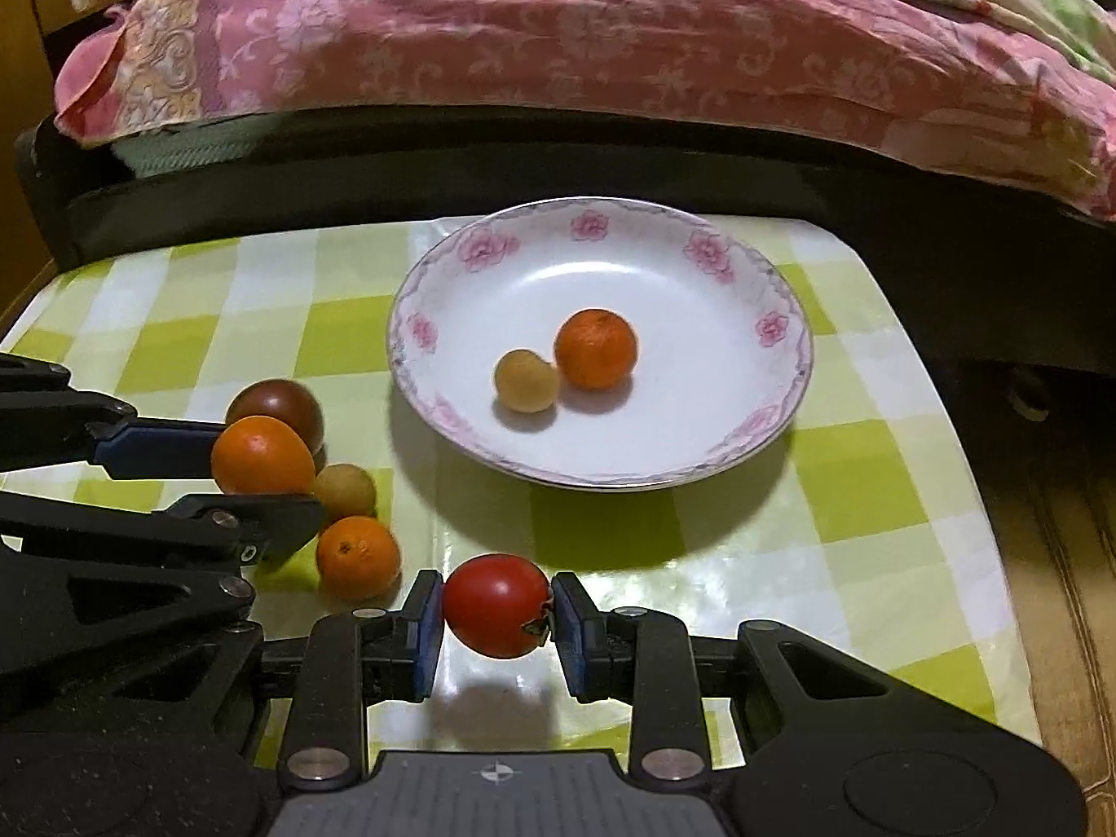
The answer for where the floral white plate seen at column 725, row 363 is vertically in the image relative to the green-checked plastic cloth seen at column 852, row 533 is up.
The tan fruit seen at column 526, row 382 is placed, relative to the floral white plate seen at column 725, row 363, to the left in this shot.
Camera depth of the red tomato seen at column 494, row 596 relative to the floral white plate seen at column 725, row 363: closer.
